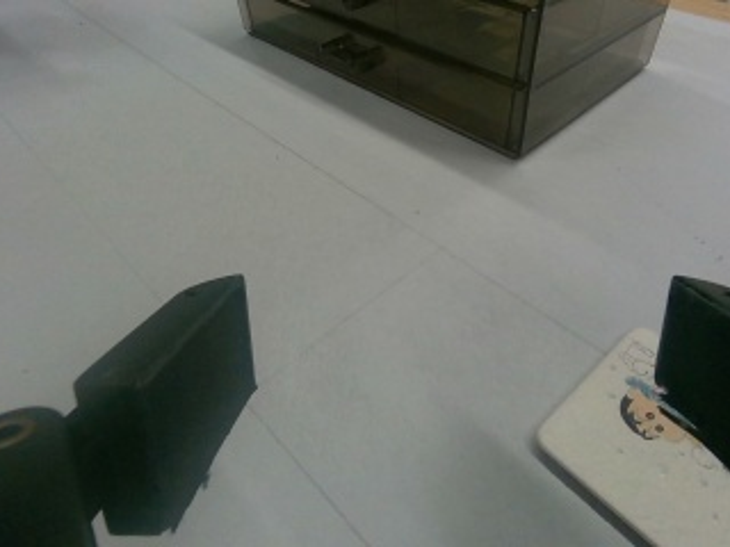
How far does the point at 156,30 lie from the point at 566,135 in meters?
0.304

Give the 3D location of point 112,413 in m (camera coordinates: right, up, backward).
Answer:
(-0.031, -0.017, -0.064)

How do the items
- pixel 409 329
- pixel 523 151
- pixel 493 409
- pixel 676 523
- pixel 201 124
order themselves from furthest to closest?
pixel 201 124 → pixel 523 151 → pixel 409 329 → pixel 493 409 → pixel 676 523

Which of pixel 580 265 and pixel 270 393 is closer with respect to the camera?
pixel 270 393

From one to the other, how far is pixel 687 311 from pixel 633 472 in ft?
0.205

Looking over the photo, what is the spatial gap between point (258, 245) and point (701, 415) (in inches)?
6.52

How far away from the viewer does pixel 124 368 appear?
0.067 metres

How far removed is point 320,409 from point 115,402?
9.5 cm

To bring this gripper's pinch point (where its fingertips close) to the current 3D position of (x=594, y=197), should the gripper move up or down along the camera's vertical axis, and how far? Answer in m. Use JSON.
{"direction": "up", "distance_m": 0.040}

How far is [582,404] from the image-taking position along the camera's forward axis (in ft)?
0.454

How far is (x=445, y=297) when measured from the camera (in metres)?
0.178

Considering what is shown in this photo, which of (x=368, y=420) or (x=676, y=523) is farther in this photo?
(x=368, y=420)

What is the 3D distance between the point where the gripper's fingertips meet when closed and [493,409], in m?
0.054

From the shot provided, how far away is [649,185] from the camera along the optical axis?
210 millimetres

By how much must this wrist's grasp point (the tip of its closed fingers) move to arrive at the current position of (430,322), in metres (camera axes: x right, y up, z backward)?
(0.004, -0.011, -0.060)

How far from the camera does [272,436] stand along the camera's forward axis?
14.9cm

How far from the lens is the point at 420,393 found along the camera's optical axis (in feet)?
0.502

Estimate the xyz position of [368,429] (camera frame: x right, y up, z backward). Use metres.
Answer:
(0.001, -0.046, -0.147)

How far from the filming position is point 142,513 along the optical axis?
0.068 metres

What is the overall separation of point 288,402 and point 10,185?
0.192m

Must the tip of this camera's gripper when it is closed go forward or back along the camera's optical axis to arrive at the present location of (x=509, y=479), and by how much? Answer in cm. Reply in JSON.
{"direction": "forward", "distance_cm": 2.2}

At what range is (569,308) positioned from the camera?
0.555 ft

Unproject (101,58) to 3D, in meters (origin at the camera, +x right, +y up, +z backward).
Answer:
(-0.175, 0.144, -0.346)

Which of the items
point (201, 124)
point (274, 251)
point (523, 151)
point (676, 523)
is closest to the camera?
point (676, 523)

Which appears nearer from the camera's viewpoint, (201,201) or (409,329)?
(409,329)

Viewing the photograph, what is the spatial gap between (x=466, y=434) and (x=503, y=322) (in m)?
0.043

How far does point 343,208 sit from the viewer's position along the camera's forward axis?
0.217m
